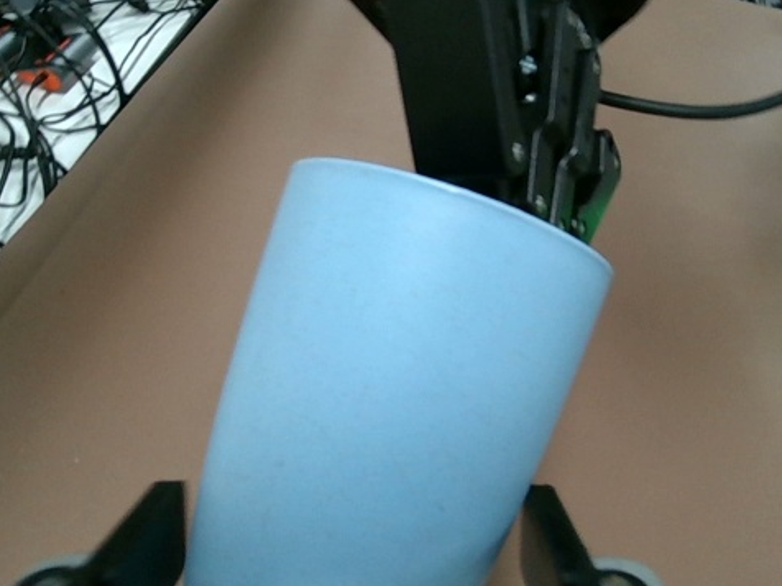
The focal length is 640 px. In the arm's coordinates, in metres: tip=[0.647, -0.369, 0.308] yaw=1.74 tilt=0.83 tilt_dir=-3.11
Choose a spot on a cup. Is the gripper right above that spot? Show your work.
Cup: pixel (391, 417)
Where the gripper would land: (356, 500)
Error right in the picture ≈ 0.002 m
Error up in the picture ≈ -0.003 m
Picture right, in the arm's axes = (cos(yaw), sin(yaw)) = (cos(1.74), sin(1.74)) = (-0.168, 0.986)
Picture up, in the arm's axes = (-sin(yaw), cos(yaw)) = (-0.986, -0.168)
Move = error right × picture right + error up × picture up = 0.002 × (-0.168, 0.986) + (-0.003) × (-0.986, -0.168) = (0.003, 0.002) m
Goal = tip + move = (0.647, -0.369) + (0.003, 0.002) = (0.650, -0.367) m
Distance to move = √(0.003² + 0.002²) = 0.004 m
Lined up (within 0.02 m)? 0.004 < 0.02, so yes
